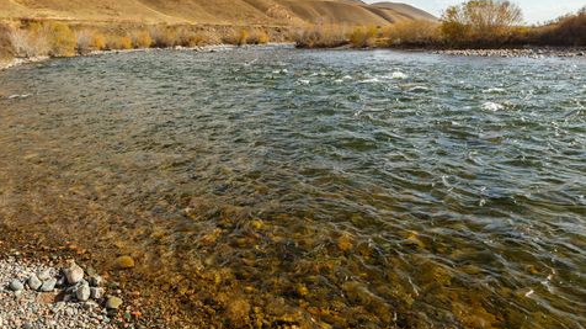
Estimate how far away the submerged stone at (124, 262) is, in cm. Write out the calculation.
Edge pixels: (114, 262), (135, 262)
True size ≈ 36.7 cm
Apparent size = 135 − 114 = 21 px
Focal length ≈ 390 px
Depth = focal length × true size / apparent size = 390 × 36.7 / 21 = 681.6 cm
